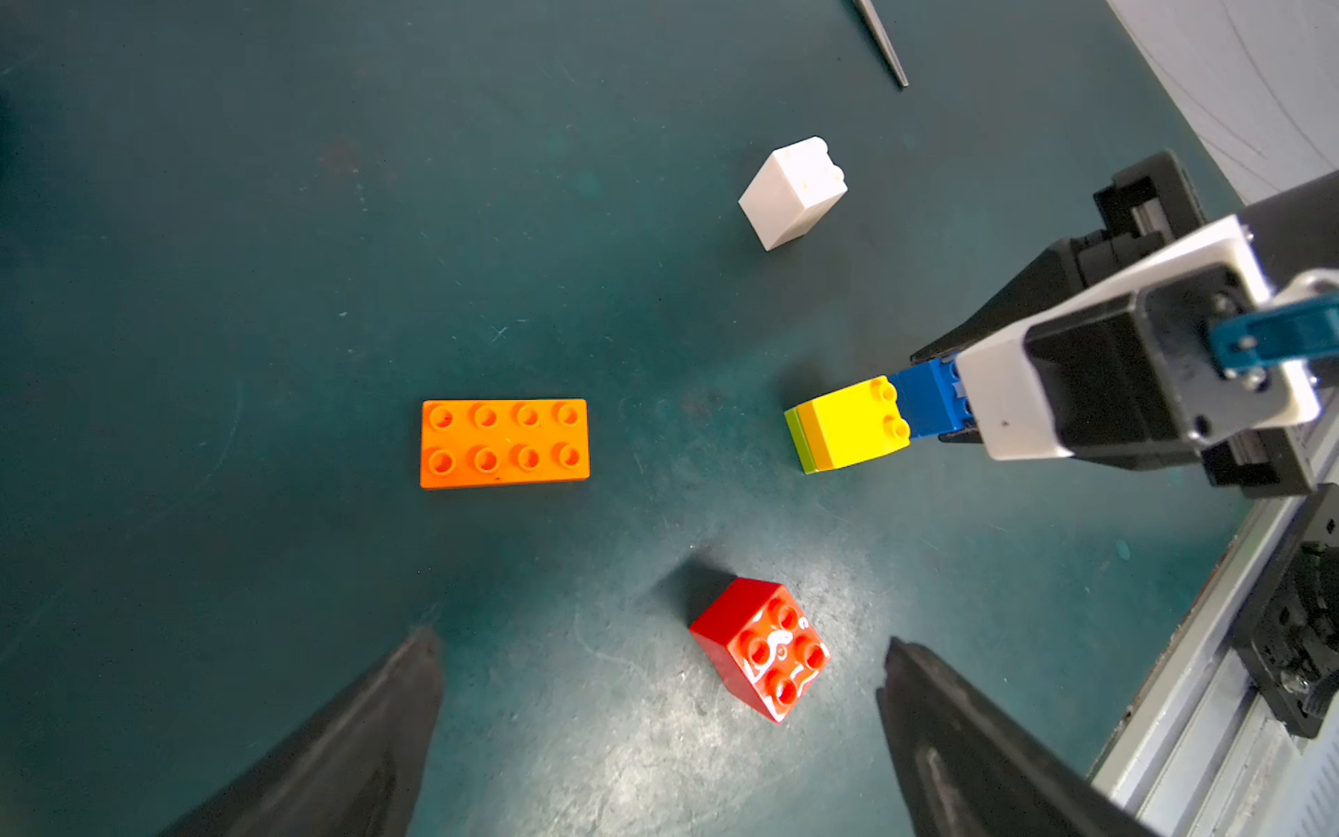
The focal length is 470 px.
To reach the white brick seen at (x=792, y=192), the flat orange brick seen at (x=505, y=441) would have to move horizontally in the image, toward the right.
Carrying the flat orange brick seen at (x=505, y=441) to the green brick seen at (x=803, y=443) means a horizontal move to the right in the frame.
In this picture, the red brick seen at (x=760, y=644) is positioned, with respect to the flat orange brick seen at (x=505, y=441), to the right.
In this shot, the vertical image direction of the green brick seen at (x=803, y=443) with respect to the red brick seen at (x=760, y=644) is up.
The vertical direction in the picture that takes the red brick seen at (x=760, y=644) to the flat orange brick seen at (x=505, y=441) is up.
